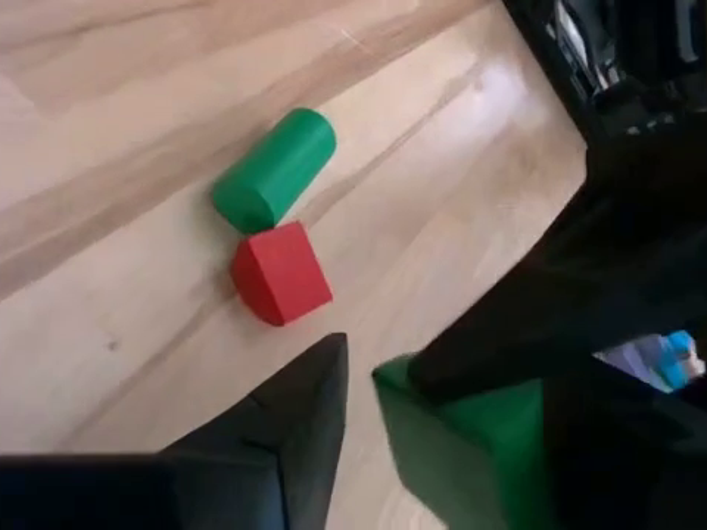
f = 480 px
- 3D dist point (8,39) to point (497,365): 202mm.
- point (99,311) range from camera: 170mm.
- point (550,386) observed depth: 80mm.
